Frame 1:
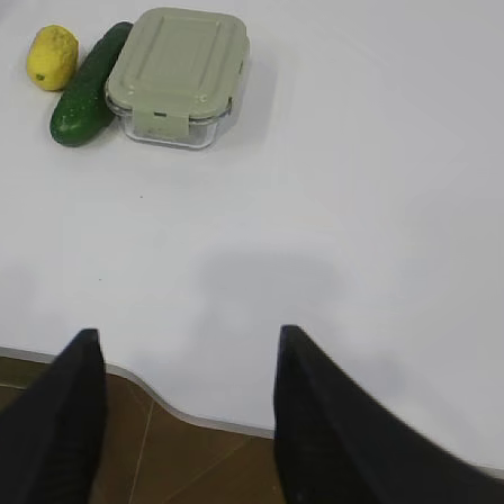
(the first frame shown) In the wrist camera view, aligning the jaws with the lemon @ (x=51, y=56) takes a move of 4 in to the left and 1 in up.
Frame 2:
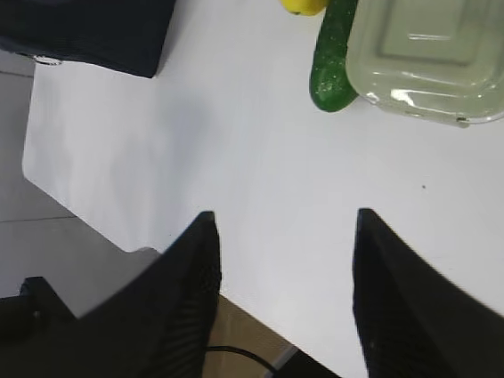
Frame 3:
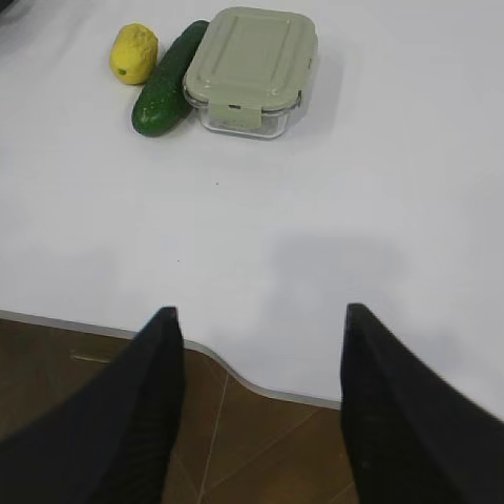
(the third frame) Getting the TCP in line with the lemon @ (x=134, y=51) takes 4 in to the left and 1 in up.
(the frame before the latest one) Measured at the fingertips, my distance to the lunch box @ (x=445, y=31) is 6 in.
